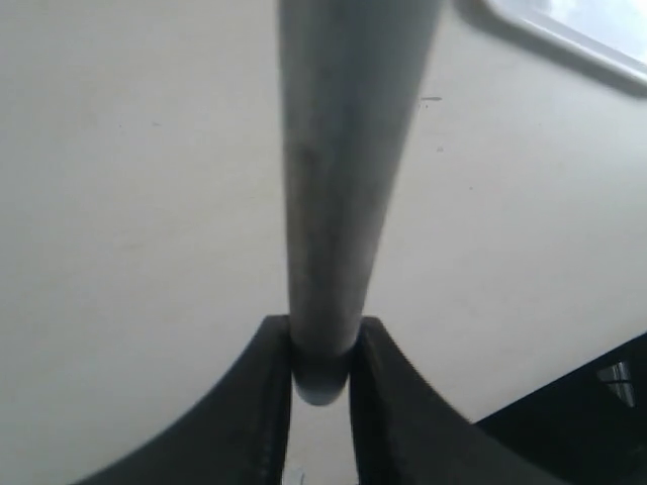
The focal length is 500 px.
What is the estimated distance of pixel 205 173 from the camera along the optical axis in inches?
10.81

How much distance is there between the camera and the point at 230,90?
0.903 ft

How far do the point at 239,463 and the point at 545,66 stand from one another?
33.9cm

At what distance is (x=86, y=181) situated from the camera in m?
0.258

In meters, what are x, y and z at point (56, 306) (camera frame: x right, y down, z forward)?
(-0.137, 0.045, 0.258)

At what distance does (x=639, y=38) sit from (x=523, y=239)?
163 millimetres

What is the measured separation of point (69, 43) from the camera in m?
0.252

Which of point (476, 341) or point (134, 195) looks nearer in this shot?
point (134, 195)

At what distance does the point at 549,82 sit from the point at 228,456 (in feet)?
1.106

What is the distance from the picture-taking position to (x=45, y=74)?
0.250 metres

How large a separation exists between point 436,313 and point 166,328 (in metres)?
0.166

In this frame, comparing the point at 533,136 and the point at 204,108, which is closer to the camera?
the point at 204,108

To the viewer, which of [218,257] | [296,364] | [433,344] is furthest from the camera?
[433,344]

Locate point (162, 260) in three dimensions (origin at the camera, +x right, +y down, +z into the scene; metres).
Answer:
(-0.087, 0.022, 0.271)

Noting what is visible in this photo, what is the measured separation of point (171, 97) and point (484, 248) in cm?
21.4

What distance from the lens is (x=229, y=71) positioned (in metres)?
0.274

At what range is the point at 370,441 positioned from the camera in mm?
86

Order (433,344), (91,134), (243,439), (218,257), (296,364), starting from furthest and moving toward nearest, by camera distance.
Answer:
(433,344), (218,257), (91,134), (296,364), (243,439)

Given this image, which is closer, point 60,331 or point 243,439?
point 243,439

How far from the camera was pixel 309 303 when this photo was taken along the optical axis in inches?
3.42

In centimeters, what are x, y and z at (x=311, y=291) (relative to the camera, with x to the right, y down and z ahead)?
(-0.2, 1.2, 8.4)

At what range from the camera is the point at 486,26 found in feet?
1.040

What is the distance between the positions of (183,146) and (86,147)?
0.048 metres
